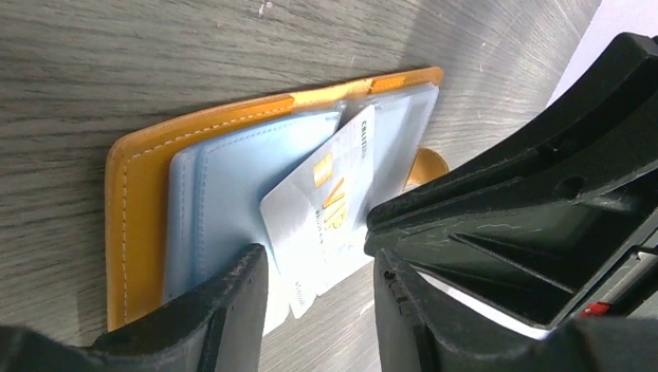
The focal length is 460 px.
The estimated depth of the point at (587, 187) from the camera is 14cm.
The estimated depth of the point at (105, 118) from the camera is 9cm.
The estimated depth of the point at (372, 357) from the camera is 40cm.
